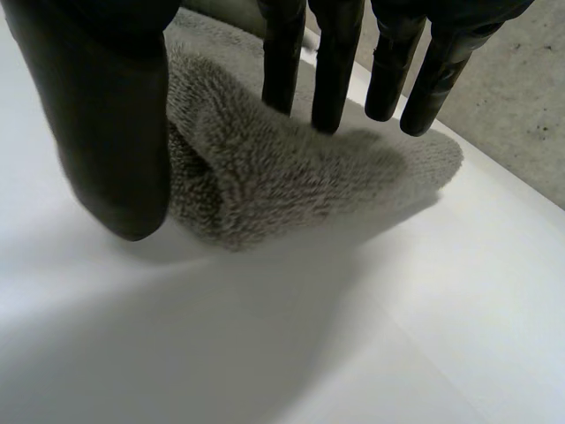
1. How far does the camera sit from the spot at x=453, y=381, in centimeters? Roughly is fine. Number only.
24
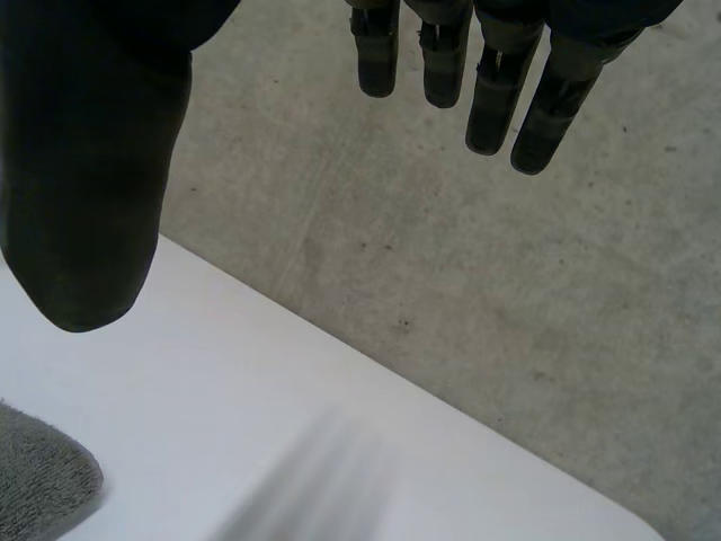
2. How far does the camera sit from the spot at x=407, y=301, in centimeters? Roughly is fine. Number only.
67
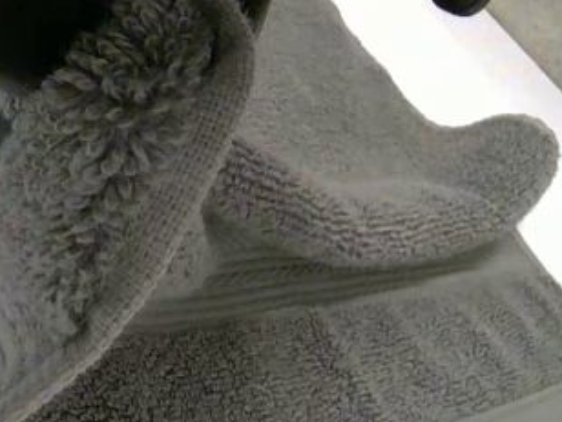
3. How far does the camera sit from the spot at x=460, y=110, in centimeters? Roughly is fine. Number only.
57
